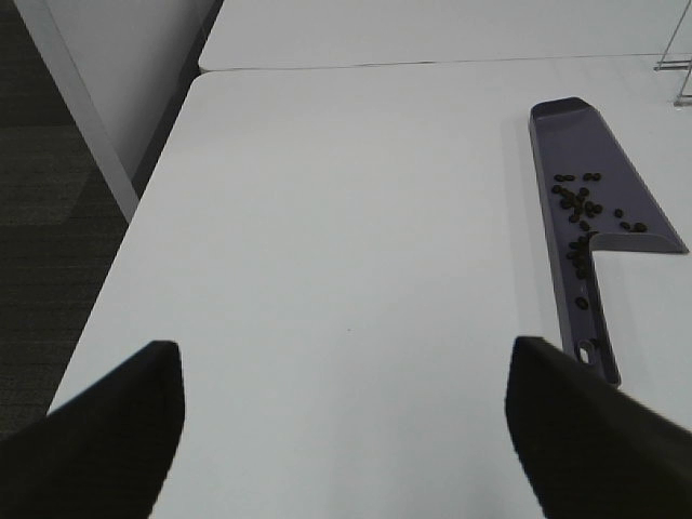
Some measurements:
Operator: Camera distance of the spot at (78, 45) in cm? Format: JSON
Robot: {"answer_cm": 50}
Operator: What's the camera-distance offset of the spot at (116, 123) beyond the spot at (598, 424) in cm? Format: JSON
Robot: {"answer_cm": 49}
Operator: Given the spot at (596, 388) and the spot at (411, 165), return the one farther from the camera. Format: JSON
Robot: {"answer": "spot at (411, 165)"}
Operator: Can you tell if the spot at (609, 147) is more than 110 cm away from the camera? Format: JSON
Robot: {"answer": false}
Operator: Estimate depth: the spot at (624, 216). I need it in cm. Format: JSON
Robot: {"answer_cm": 48}
